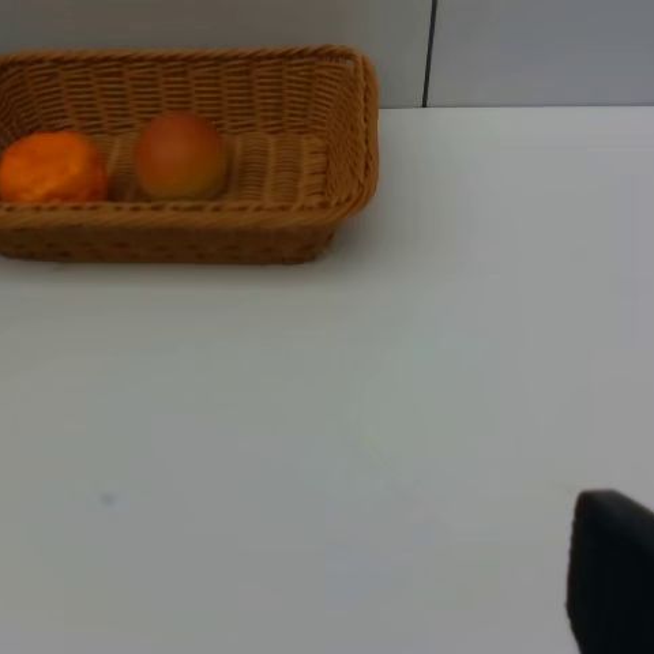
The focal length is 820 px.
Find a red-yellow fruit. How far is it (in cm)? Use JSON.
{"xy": [181, 156], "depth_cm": 55.4}
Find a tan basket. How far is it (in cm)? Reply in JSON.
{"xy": [294, 109], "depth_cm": 62.8}
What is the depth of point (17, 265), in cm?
57.8
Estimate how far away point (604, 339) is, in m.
0.481
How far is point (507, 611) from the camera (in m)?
0.377
